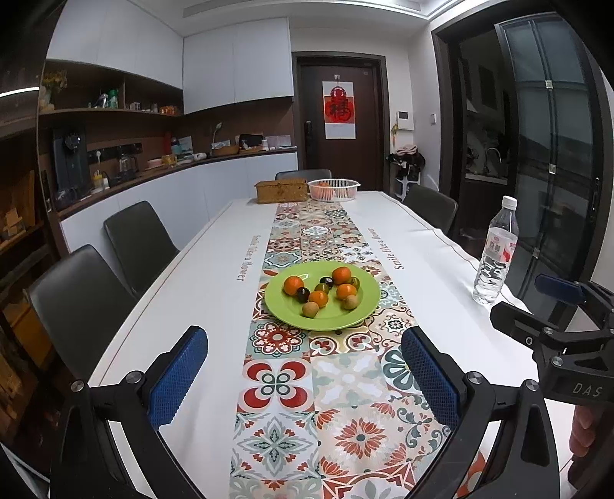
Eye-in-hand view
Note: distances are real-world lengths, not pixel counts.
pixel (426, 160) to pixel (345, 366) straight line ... 225.3 cm
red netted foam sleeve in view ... no
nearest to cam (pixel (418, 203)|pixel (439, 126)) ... pixel (418, 203)
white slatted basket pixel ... (334, 189)
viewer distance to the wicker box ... 112.0 cm
